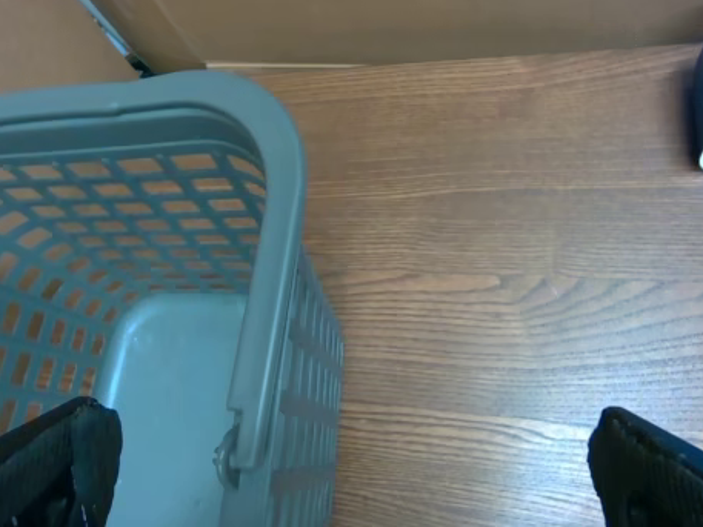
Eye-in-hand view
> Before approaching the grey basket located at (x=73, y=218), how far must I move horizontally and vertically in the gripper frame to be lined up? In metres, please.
Shift 0.200 metres to the left and 0.065 metres down.
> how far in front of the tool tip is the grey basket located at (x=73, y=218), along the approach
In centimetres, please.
26.3 centimetres from the fingertips.
